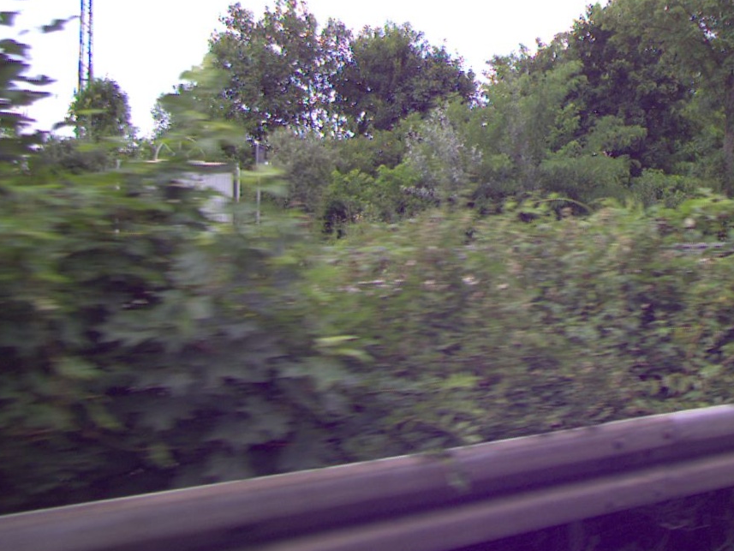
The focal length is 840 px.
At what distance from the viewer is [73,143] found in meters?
2.93

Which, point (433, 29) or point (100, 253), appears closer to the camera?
point (100, 253)

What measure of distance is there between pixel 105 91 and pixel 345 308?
41856 millimetres

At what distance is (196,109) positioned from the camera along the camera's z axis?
2946mm

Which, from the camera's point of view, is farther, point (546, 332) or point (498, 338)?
point (546, 332)

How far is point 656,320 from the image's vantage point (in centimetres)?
343

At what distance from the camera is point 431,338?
3.18m

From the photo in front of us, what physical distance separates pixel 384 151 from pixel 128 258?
35.8m

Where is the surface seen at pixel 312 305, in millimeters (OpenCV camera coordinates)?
(-169, 92, 2818)

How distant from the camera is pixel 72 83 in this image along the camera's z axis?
158ft

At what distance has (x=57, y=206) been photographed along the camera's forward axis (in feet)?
7.72

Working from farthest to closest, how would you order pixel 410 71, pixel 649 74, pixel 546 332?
1. pixel 410 71
2. pixel 649 74
3. pixel 546 332

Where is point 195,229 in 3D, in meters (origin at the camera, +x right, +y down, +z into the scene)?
(-0.48, -0.13, 2.51)

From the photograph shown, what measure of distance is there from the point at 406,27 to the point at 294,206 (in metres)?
41.2

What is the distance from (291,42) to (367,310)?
39.9 m

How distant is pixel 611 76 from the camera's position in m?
38.4

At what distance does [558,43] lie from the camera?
3907 centimetres

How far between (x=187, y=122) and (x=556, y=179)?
22.7 metres

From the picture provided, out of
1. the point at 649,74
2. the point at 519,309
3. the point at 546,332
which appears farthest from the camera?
the point at 649,74

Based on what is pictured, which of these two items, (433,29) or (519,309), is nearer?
(519,309)

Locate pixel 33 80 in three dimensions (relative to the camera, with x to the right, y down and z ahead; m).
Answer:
(-0.99, -0.57, 2.69)

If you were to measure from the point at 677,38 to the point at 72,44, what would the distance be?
114 feet

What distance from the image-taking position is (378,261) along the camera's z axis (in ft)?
11.2
